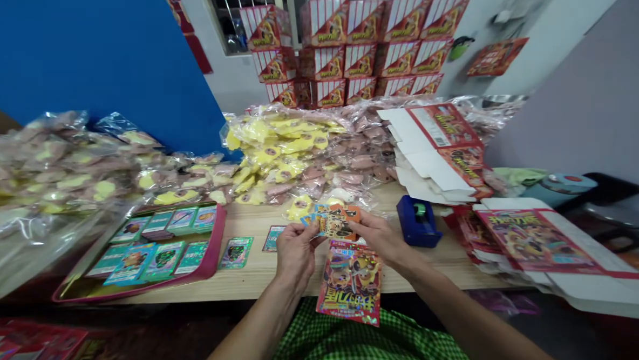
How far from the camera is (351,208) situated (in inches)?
12.30

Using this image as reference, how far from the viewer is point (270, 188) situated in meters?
0.549

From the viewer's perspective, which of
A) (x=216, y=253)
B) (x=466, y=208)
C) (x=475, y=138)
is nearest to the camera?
(x=216, y=253)

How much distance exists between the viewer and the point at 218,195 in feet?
1.806

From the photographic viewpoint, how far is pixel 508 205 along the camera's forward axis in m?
0.395

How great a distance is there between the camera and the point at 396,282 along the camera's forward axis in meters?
0.331

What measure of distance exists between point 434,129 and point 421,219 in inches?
13.16

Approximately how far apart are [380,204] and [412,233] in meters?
0.133

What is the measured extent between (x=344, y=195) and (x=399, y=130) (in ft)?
0.956

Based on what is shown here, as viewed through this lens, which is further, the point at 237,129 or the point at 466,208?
the point at 237,129

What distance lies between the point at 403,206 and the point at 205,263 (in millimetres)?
495

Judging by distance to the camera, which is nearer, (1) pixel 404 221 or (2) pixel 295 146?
(1) pixel 404 221

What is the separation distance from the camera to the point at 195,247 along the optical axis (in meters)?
0.367

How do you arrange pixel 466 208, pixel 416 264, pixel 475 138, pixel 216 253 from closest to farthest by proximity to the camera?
pixel 416 264
pixel 216 253
pixel 466 208
pixel 475 138

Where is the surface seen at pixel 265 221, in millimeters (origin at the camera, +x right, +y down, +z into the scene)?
(-157, 159, 476)

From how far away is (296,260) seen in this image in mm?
252

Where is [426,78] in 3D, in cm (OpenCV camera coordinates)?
(55.0, -68.8, 93.5)

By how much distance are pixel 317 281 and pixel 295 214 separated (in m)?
0.213

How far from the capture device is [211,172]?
586 millimetres

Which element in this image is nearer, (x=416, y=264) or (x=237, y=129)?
(x=416, y=264)

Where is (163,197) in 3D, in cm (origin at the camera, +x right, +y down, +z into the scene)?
(-46.3, 7.1, 48.1)

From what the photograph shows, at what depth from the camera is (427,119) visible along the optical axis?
518mm

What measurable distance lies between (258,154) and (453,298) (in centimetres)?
61.4
